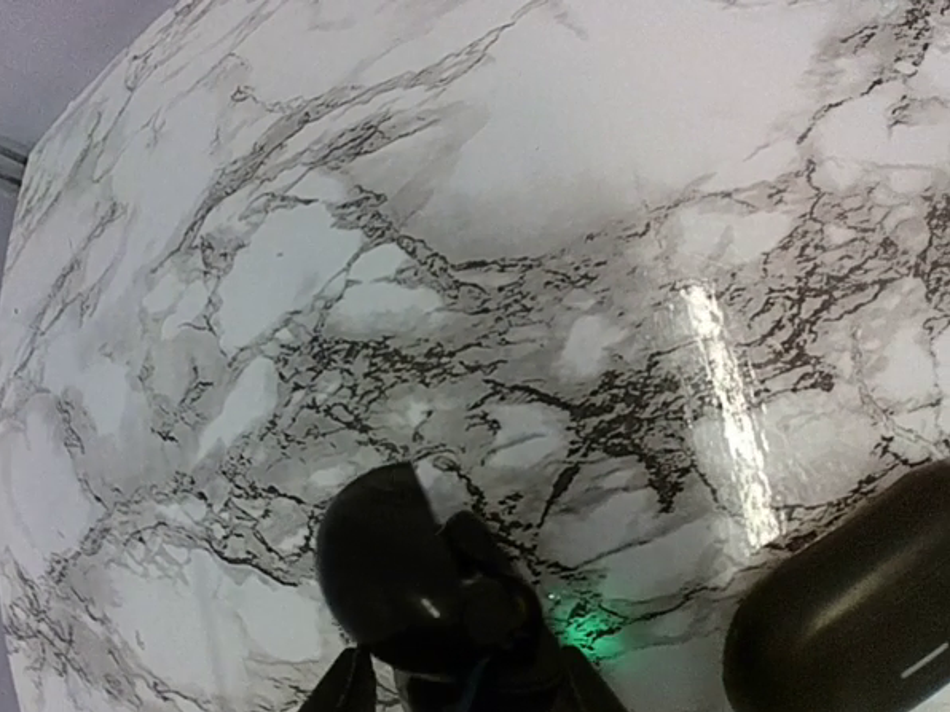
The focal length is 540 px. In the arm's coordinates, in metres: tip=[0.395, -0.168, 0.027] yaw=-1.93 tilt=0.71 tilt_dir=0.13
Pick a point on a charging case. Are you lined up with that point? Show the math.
Charging case: at (840, 641)
Where the gripper would land if lowered vertically: (461, 673)
Offset right in the picture ~ 0.068 m
Offset up in the picture ~ 0.006 m
Picture right, in the arm's axes = (cos(yaw), sin(yaw)) = (cos(-1.93), sin(-1.93)) = (-0.352, -0.936)
Picture up, in the arm's axes = (-sin(yaw), cos(yaw)) = (0.936, -0.352)
Move = offset right * picture right + offset up * picture up = 0.068 * (-0.352, -0.936) + 0.006 * (0.936, -0.352) = (-0.018, -0.066) m
Goal = tip + move = (0.395, -0.168) + (-0.018, -0.066) = (0.377, -0.234) m
Length of the move = sqrt((-0.018)**2 + (-0.066)**2) = 0.068 m
Lined up (within 0.02 m)? 0.068 >= 0.02, so no
